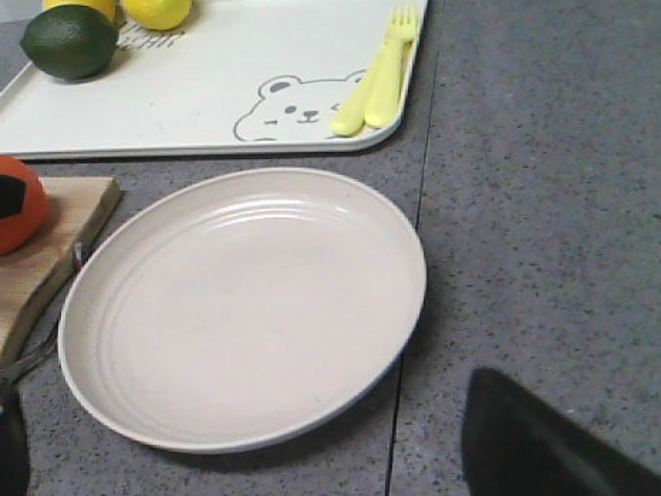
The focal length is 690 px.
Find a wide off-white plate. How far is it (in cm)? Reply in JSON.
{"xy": [253, 300], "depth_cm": 38.9}
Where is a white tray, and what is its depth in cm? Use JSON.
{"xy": [263, 58], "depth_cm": 60.0}
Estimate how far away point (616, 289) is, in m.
0.332
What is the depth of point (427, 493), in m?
0.284
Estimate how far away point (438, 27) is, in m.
0.563
